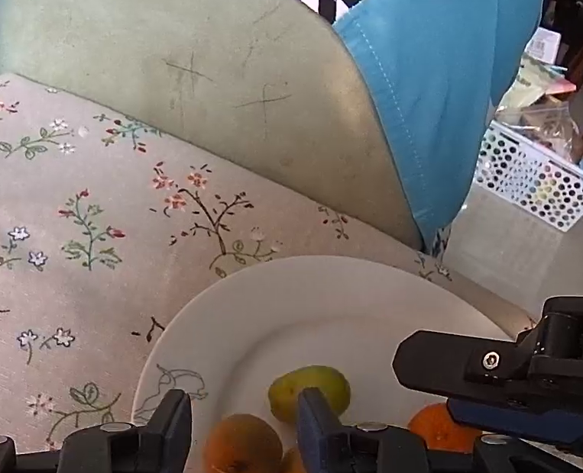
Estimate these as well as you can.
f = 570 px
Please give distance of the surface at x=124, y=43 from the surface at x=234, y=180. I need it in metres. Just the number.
0.107
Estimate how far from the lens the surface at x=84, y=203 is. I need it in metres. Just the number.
0.276
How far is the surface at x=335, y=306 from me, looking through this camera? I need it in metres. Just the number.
0.267
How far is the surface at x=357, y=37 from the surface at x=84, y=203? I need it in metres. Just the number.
0.159
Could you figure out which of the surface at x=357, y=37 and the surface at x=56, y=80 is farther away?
surface at x=56, y=80
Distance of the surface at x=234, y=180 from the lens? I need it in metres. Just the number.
0.315
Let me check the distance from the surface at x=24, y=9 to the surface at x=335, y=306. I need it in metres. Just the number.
0.266
